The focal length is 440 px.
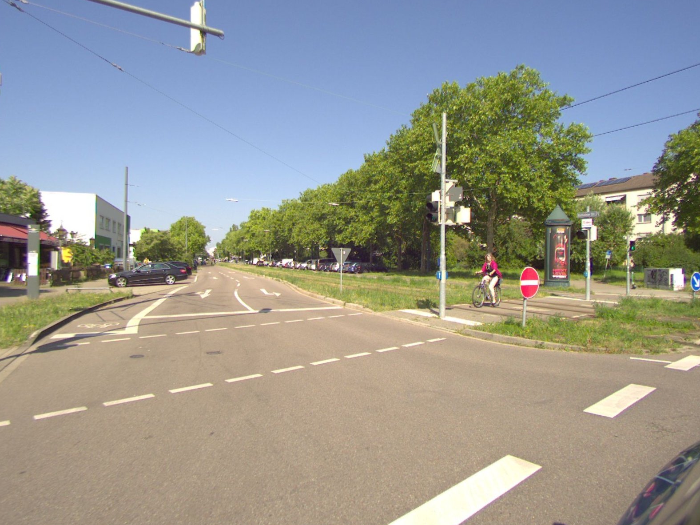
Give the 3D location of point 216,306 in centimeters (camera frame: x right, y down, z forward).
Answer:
(-432, 136, 1395)

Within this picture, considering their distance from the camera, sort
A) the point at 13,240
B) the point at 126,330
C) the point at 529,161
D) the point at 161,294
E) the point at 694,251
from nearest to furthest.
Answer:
the point at 126,330 < the point at 161,294 < the point at 13,240 < the point at 529,161 < the point at 694,251

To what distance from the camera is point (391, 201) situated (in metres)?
44.4

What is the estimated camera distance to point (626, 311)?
1383 cm

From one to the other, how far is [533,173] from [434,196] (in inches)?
965

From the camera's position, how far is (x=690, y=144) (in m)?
31.3

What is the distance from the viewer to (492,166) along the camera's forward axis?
108ft

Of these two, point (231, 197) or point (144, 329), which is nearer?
point (144, 329)

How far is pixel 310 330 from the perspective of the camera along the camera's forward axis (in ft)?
30.4

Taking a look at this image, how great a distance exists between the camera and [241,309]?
42.8ft

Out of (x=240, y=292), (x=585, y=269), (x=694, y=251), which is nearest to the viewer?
(x=240, y=292)

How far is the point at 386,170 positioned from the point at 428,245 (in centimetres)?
1453

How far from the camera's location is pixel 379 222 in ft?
180

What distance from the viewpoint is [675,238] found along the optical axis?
204 ft

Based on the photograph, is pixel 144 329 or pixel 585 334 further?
pixel 144 329

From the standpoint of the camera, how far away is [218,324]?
9964 mm

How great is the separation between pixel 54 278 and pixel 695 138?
136ft

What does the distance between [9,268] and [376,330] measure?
2822 centimetres

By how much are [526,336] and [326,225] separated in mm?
61024

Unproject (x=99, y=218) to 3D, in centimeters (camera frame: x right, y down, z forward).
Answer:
(-3346, -563, 5633)

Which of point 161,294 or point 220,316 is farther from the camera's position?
point 161,294

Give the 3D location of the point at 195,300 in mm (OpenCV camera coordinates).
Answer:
(-5682, 1368, 15838)

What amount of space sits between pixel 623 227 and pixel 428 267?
21.2m
